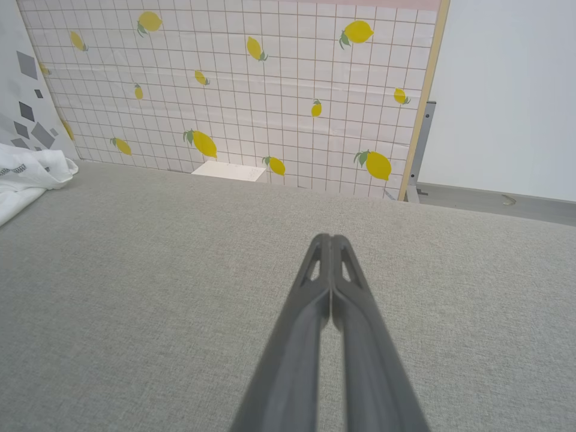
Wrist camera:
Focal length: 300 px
Is distance camera to the spot at (x=515, y=279) smaller than 15 centimetres? Write 1 for yes and 0 for no.
=> 0
Is distance camera to the spot at (x=328, y=409) smaller than 30 centimetres? Write 1 for yes and 0 for no.
=> 1
Is distance camera to the spot at (x=186, y=378) smaller than 11 centimetres? Write 1 for yes and 0 for no.
=> 0
Is distance camera to the spot at (x=20, y=302) smaller than 40 centimetres? Write 1 for yes and 0 for no.
=> 1
Is distance camera to the spot at (x=432, y=115) smaller than 200 centimetres? Write 1 for yes and 0 for no.
=> 1
Is distance camera to the spot at (x=110, y=264) smaller than 50 centimetres? Write 1 for yes and 0 for no.
=> 1
Distance of the spot at (x=89, y=46) from the lens? Round it.
=> Approximately 96 centimetres.
